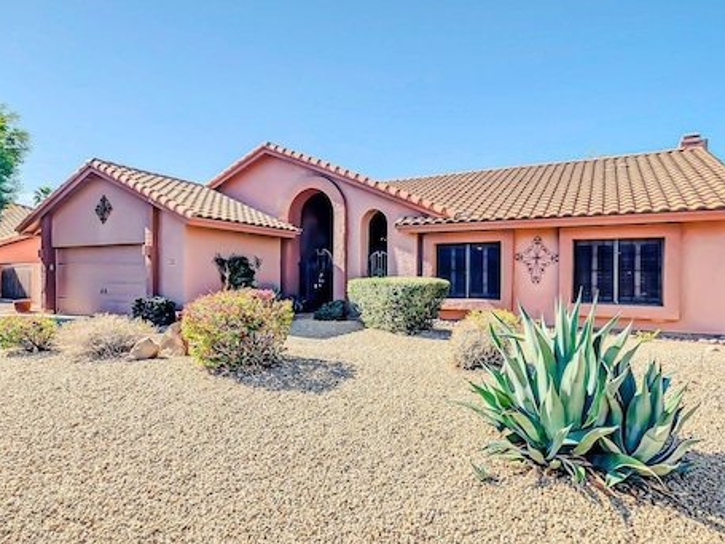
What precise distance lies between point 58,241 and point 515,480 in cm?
1843

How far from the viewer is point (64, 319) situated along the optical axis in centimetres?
1468

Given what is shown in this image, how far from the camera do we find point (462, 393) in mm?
6244

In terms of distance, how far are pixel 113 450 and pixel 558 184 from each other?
52.0ft

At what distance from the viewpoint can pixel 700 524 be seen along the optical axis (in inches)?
129

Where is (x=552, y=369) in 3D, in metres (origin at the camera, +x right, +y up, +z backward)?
(1.81, -0.93, -4.00)

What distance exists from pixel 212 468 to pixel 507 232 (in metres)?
11.4

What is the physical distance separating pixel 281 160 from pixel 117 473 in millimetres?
14167

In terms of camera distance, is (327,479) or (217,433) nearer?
(327,479)

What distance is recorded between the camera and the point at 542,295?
12.9 metres

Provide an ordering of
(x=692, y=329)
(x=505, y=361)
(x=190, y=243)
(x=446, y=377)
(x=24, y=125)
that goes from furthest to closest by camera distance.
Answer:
(x=24, y=125), (x=190, y=243), (x=692, y=329), (x=446, y=377), (x=505, y=361)

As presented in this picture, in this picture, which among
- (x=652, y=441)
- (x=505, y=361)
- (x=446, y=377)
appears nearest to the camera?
(x=652, y=441)

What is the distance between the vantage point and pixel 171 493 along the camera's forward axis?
3774 millimetres

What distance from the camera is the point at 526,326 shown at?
14.3 ft

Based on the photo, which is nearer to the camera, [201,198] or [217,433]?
[217,433]

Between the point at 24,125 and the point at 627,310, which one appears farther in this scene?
the point at 24,125

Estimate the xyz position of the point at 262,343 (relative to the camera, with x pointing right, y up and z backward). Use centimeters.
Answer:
(-172, -124, -729)

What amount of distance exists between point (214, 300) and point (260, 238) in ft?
28.6

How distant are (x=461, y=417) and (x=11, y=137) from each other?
21.5m

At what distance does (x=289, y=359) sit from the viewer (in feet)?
26.0

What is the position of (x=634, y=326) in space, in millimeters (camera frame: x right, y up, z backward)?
(7732, -1546, -11876)

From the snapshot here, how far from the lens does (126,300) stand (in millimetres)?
15058

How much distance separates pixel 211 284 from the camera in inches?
565
